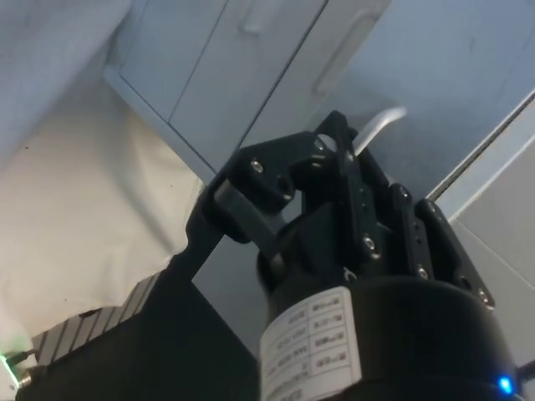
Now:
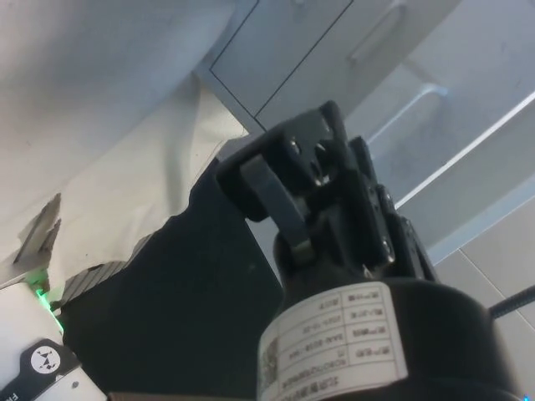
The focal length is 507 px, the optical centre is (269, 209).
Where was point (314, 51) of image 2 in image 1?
[212, 39]
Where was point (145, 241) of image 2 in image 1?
[150, 282]
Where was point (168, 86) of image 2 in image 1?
[50, 98]
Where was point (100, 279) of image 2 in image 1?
[106, 326]
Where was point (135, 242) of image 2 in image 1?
[131, 285]
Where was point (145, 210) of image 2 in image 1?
[125, 249]
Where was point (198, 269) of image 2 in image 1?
[212, 312]
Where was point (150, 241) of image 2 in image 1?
[159, 282]
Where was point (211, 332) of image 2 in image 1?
[226, 383]
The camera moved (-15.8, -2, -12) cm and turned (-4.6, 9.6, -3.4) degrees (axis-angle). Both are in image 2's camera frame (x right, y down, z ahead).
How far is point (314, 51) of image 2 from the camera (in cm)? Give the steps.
Same point in image 1: (212, 39)
Lens distortion: small
Without the rotation = (212, 39) rotated by (4.6, -9.6, 3.4) degrees = (132, -20)
Shift in x = 132 − 314 = -182 px
Pixels from centre = 132 − 269 = -137 px
Depth = (focal length × move right − pixels from centre × move ahead) / shift = (507 × (-15.8) − (-137) × (-12)) / (-182) = (-8010.6 − 1644) / (-182) = -9654.6 / (-182) = 53.0 cm
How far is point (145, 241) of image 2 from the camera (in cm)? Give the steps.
Same point in image 1: (150, 282)
Lens distortion: small
Without the rotation = (150, 282) rotated by (4.6, -9.6, 3.4) degrees = (54, 234)
Shift in x = 54 − 145 = -91 px
Pixels from centre = 54 − 269 = -215 px
Depth = (focal length × move right − pixels from centre × move ahead) / shift = (507 × (-15.8) − (-215) × (-12)) / (-91) = (-8010.6 − 2580) / (-91) = -10590.6 / (-91) = 116.4 cm
